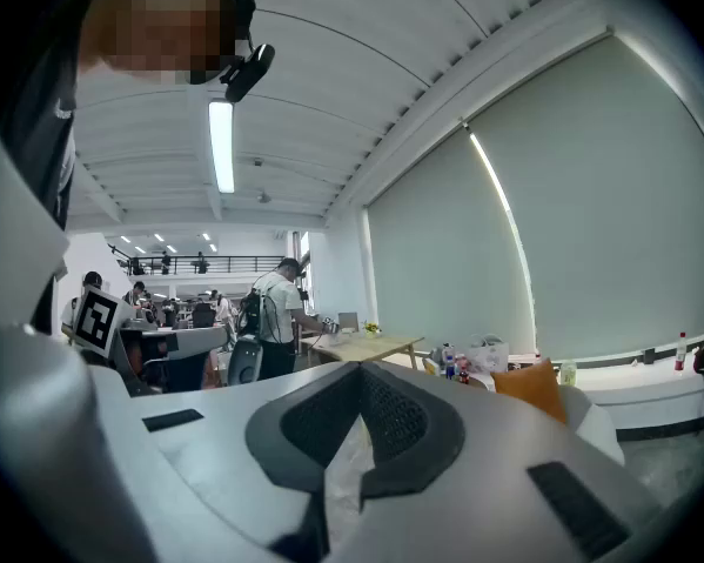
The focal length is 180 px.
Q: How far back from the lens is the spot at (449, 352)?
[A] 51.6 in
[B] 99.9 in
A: A
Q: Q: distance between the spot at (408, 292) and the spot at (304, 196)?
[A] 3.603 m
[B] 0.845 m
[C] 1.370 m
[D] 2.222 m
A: D
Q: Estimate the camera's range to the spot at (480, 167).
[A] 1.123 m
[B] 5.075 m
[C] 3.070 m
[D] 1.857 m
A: A
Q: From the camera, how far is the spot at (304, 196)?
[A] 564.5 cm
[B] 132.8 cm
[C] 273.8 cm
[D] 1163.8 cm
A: C
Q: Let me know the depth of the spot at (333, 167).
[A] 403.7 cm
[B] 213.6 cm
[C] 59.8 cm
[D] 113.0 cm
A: B
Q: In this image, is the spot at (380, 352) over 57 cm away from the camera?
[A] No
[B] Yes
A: B
